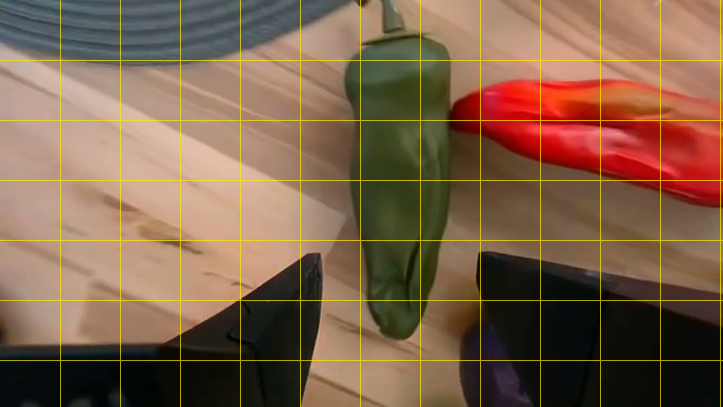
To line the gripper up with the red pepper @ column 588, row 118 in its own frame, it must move 40 mm up.
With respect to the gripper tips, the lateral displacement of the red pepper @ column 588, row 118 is 62 mm right.
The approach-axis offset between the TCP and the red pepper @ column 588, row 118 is 25 mm.
